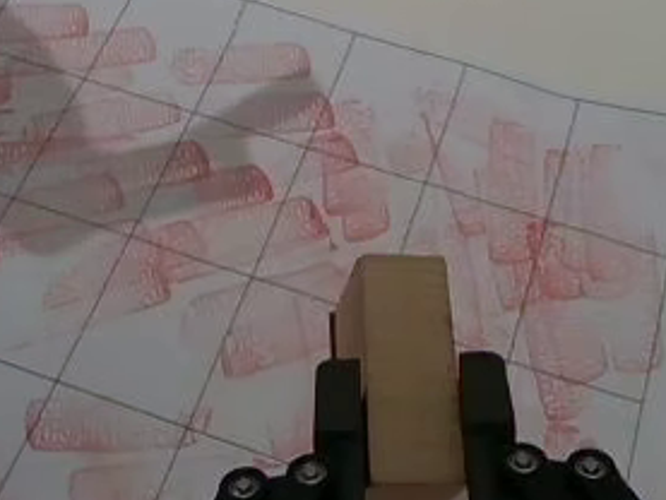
Give the 3D distance separating the white gridded sheet located at (x=49, y=212) and the spot at pixel (x=342, y=227). I need it in millimeters. Number only.
74

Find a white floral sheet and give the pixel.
Not visible

nearer the camera? the spot at pixel (x=409, y=150) or the spot at pixel (x=342, y=390)
spot at pixel (x=342, y=390)

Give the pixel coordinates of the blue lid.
No blue lid visible

what's the real distance the spot at pixel (x=275, y=260) to the spot at pixel (x=494, y=63)
I need it in millimeters. Number only.
82

